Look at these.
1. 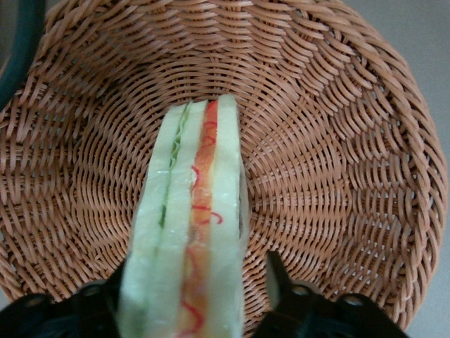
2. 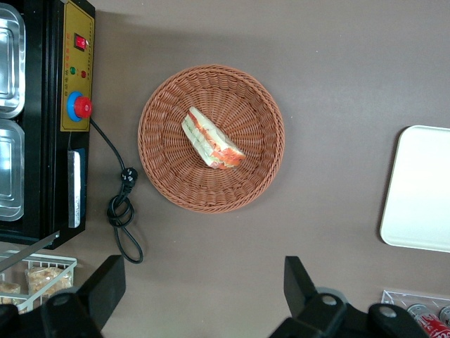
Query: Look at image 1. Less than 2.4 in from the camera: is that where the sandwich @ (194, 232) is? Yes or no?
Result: No.
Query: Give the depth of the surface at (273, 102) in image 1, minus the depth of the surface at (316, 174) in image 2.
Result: -15.9 in.
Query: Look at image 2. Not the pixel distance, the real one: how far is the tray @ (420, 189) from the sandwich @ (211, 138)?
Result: 18.4 in.
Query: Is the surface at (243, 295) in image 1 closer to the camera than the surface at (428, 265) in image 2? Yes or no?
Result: Yes.
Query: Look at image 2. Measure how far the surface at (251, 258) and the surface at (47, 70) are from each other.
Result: 21.5 in.
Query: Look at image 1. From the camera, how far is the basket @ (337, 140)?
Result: 7.5 in.
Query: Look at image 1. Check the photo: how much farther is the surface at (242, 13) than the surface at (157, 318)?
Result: 2.3 in.
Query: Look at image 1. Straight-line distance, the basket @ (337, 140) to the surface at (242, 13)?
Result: 4.1 in.
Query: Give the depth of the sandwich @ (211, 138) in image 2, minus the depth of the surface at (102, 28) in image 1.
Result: 12.5 in.
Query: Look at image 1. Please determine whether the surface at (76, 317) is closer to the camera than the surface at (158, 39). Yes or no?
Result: Yes.
